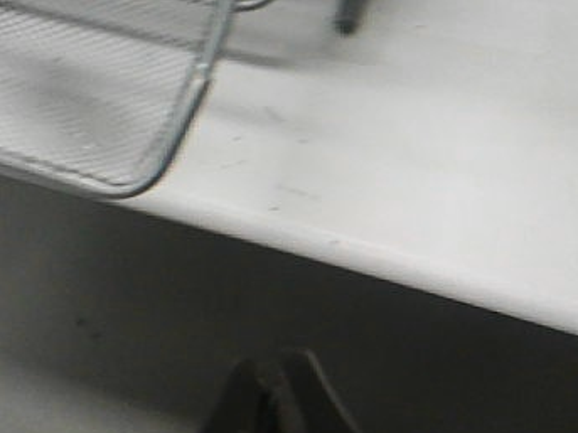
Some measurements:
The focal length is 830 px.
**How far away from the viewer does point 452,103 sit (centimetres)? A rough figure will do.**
Around 39 centimetres

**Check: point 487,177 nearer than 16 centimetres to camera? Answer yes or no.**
No

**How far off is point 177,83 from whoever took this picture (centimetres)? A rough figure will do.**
Around 41 centimetres

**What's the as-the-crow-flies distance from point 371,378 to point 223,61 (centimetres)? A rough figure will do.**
Around 72 centimetres

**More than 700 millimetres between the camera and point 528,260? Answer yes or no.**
No

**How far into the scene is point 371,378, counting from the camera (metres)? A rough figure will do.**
Around 1.06 metres

